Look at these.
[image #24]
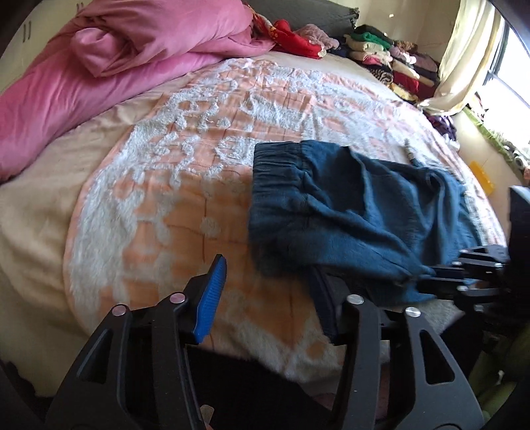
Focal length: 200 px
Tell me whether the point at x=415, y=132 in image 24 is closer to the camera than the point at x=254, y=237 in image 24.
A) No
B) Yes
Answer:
A
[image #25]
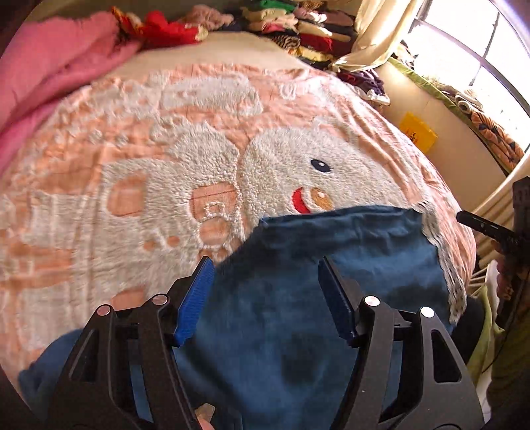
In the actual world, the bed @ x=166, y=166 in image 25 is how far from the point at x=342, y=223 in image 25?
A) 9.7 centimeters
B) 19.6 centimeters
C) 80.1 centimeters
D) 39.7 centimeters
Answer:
B
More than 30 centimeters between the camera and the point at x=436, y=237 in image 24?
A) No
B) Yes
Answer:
A
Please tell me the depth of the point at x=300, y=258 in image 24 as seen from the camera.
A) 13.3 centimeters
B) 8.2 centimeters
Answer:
A
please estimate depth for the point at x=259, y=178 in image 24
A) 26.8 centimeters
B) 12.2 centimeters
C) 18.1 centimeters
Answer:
C
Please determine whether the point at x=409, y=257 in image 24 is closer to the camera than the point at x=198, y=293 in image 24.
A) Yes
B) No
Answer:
B
